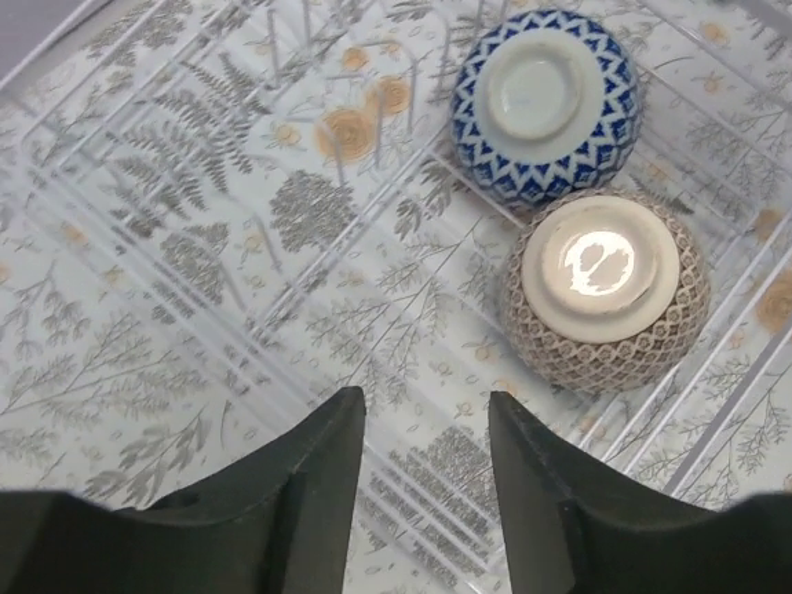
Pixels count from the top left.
The actual distance between the blue-and-white patterned bowl located at (546, 110) and the brown patterned bowl located at (603, 276) is close to 9.5 cm.
Width-wise, the brown patterned bowl located at (603, 276) comes in at 10.5 cm.
The brown patterned bowl located at (603, 276) has a depth from the camera of 25.4 cm.
